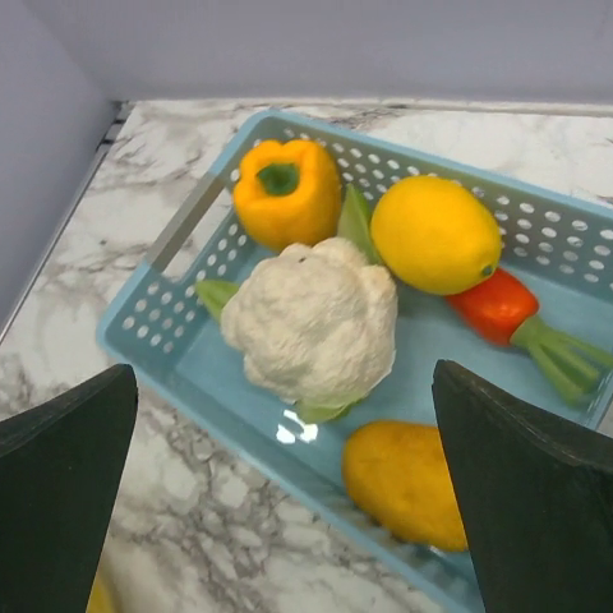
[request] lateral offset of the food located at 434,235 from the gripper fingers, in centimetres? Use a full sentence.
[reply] The left-right offset of the food located at 434,235 with respect to the end effector is 7.9 cm to the right.
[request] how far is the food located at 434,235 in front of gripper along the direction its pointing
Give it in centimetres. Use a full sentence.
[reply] Along the tool axis, the food located at 434,235 sits beyond the tool tip by 12.5 cm.
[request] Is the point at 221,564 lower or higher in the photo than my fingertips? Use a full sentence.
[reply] The point at 221,564 is lower in the photo.
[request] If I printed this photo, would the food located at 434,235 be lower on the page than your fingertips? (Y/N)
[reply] N.
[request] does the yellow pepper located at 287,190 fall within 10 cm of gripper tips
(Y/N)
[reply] N
